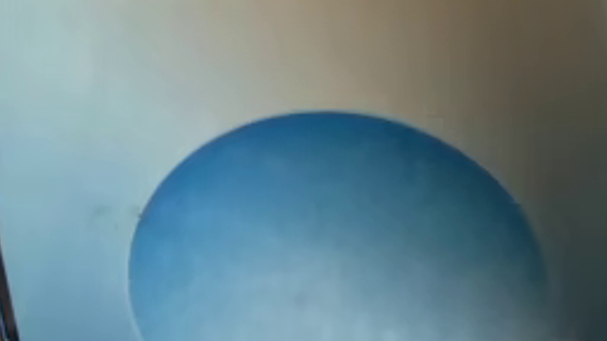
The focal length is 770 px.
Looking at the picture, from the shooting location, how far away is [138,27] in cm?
7.3

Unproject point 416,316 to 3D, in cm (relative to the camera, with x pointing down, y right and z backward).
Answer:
(1.6, 1.2, -8.2)

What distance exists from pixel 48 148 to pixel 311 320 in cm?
3.3

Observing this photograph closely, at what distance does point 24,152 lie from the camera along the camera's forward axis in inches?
3.11

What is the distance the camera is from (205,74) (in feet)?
0.24

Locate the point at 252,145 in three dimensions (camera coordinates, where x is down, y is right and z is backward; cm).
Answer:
(-0.2, -0.5, -7.7)

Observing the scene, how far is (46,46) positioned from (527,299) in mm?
54

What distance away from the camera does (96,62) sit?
0.07 meters

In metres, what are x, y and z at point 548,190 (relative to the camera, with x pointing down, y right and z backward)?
(0.002, 0.024, -0.075)

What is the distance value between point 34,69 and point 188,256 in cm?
2.4

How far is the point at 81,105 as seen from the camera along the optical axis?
0.251ft

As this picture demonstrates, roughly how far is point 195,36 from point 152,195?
0.057 ft

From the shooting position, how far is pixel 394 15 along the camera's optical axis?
70 mm

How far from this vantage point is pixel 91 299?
8.5 cm

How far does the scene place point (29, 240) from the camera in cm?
8.3

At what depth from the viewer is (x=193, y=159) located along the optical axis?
0.255 feet
